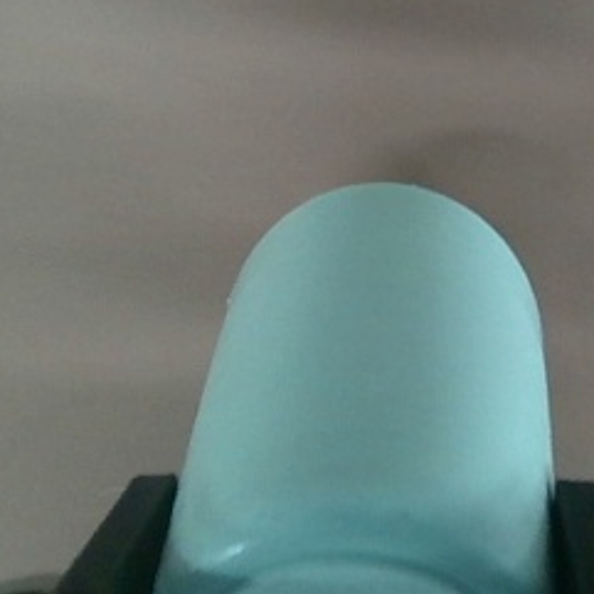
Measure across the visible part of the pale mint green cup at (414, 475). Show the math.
Physical span ≈ 5.6 cm
Endpoints: (181, 475), (550, 475)
Span in the image = 550 - 181 = 369 px
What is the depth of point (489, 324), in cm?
17.1
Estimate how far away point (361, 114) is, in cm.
27.2
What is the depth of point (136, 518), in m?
0.14
